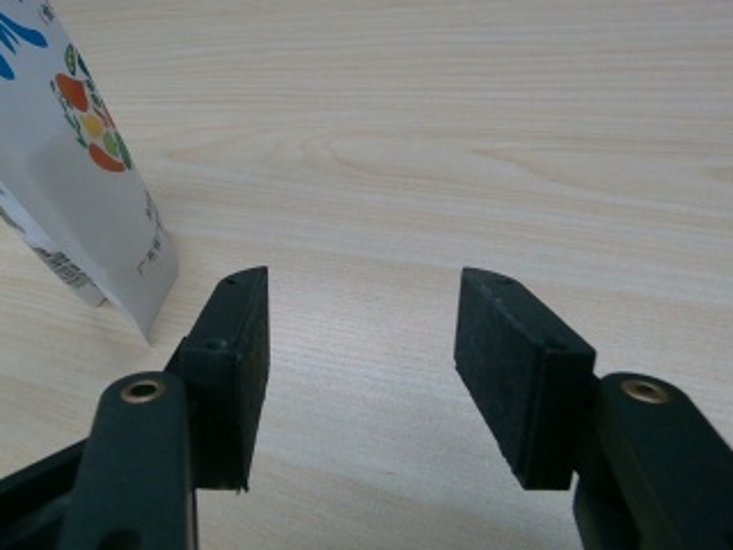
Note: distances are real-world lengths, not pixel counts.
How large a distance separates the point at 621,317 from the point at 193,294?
15.1cm

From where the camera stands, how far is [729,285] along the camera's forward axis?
0.168 metres

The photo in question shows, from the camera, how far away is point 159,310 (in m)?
0.187

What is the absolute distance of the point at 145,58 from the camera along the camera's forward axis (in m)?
0.342

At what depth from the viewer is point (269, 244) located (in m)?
0.204

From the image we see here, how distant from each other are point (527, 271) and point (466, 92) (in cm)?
12.0

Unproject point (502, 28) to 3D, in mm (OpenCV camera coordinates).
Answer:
(78, -143, 297)

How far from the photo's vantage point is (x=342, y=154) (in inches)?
9.33

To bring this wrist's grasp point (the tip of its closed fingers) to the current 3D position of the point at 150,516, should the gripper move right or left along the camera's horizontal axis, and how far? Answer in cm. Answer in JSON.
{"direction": "left", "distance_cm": 2.0}

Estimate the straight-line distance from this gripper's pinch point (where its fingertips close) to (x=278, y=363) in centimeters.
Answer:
6.4

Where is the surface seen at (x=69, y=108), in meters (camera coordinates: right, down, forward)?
(-0.091, -0.051, 0.143)

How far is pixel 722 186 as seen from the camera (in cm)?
19.6

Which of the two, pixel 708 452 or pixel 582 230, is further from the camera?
pixel 582 230

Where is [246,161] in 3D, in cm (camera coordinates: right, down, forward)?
(-6.0, -5.6, 24.3)

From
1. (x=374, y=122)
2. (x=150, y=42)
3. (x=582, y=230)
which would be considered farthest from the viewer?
(x=150, y=42)

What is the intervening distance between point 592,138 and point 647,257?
0.069 metres

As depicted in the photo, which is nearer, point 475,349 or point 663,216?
point 475,349

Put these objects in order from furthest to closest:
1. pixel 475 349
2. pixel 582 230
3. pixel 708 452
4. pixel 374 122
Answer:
pixel 374 122
pixel 582 230
pixel 475 349
pixel 708 452

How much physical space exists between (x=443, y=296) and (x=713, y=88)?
16.7 cm

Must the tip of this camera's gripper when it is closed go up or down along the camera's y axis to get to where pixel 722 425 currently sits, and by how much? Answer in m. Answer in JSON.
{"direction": "down", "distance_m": 0.031}

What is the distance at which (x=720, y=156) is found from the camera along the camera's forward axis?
20.6 centimetres

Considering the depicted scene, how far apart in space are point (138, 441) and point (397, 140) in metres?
0.204

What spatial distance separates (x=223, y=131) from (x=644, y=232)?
7.98 inches

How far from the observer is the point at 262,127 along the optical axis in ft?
0.860

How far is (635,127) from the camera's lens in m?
0.224

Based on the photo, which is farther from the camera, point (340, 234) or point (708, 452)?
point (340, 234)

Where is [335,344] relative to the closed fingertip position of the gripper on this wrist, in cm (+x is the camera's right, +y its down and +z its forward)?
(-0.9, 1.5, 5.6)
